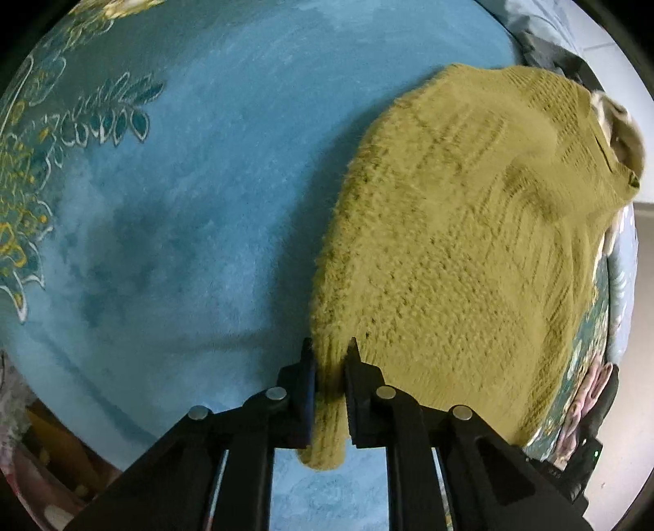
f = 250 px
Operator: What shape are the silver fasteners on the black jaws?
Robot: The silver fasteners are round.
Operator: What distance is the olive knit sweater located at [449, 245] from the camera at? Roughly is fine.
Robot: Maybe 150 millimeters.
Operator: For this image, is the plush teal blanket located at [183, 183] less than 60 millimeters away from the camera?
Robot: no
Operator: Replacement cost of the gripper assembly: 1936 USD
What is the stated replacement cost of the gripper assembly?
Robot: The stated replacement cost of the gripper assembly is 1936 USD.
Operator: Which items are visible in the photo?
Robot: Knitted garment, blue fabric, other cloths, black gripper
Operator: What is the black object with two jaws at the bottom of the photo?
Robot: A gripper
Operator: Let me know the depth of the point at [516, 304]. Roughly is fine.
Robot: About 159 millimeters from the camera.
